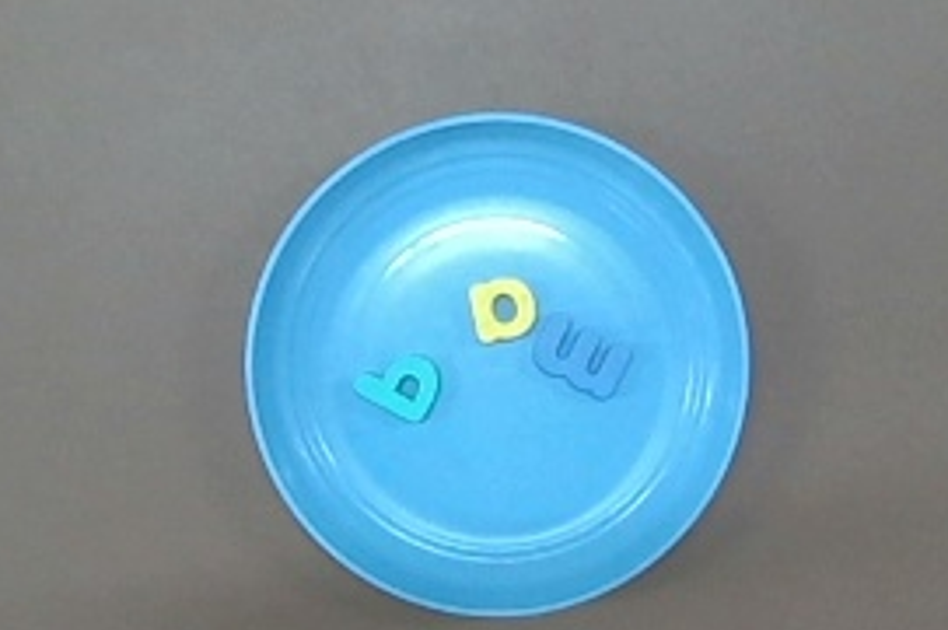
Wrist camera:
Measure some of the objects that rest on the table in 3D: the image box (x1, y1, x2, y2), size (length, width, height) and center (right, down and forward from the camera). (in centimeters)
1. blue plate: [245, 112, 749, 616]; [19.3, 19.1, 2.1]; [0.9, 2.2, 54.9] cm

